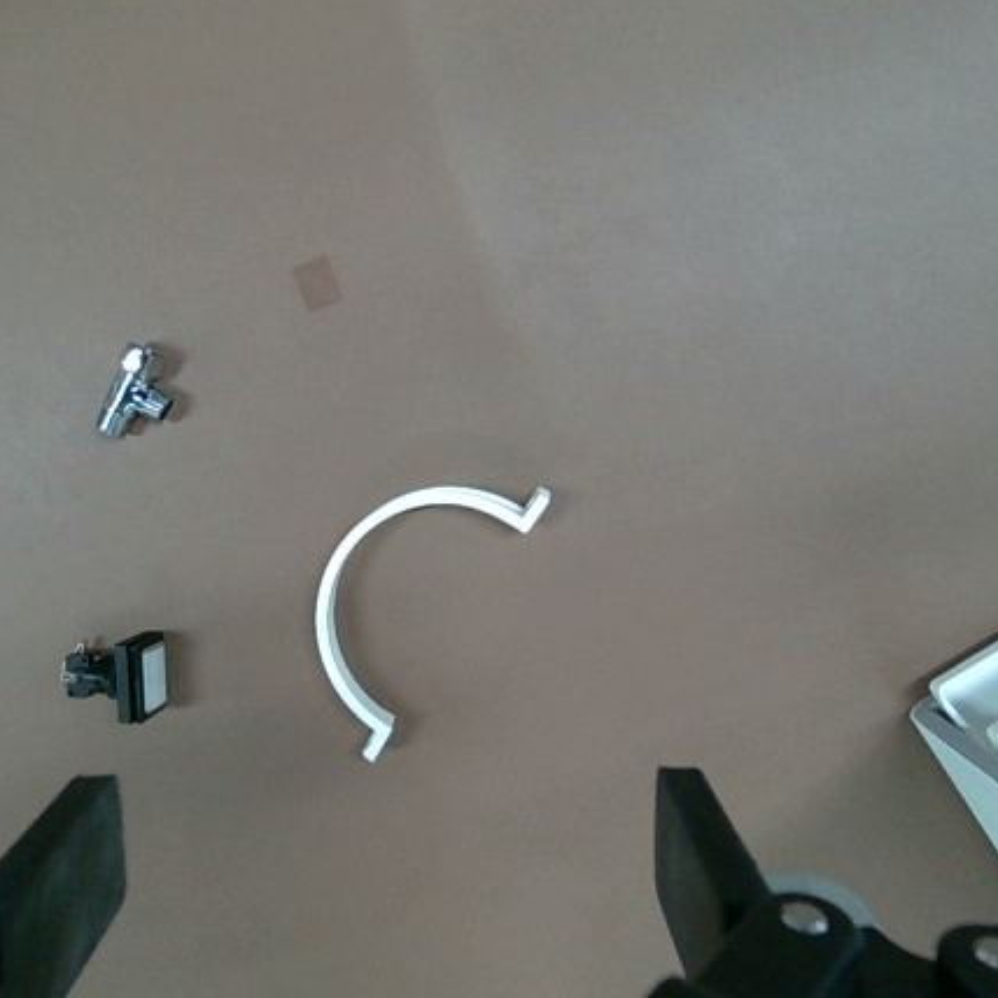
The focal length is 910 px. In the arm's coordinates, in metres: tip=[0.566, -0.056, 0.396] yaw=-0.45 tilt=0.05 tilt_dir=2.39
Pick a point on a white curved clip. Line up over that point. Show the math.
White curved clip: pixel (497, 507)
Going straight down, the gripper lands at: (463, 503)
Offset right in the picture: about 0.020 m
Offset up in the picture: about -0.003 m
Picture right, in the arm's axes = (cos(yaw), sin(yaw)) = (cos(-0.45), sin(-0.45)) = (0.900, -0.435)
Picture up, in the arm's axes = (-sin(yaw), cos(yaw)) = (0.435, 0.900)
Move = offset right * picture right + offset up * picture up = 0.020 * (0.900, -0.435) + (-0.003) * (0.435, 0.900) = (0.017, -0.011) m
Goal = tip + move = (0.566, -0.056) + (0.017, -0.011) = (0.583, -0.067) m
Distance to move = sqrt(0.017^2 + (-0.011)^2) = 0.02025 m
Lined up before the move (within 0.02 m)? 0.02025 >= 0.02, so no
